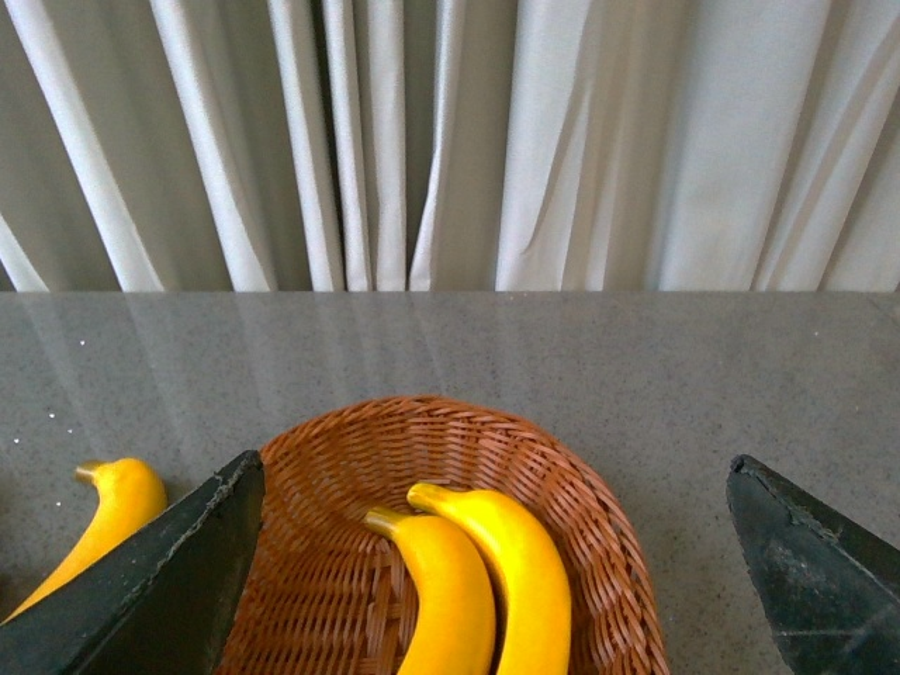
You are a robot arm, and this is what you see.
**My fingers vs the wicker basket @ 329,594: how far apart, left to right? Give it in inches. Use signs: + is right.**
-3.1

**My fingers vs the banana @ 452,643: how far apart, left to right? Give it in inches. Count right as positive.**
-0.3

**What forward advance puts the fingertips level with the wicker basket? Give it in inches.**
5.2

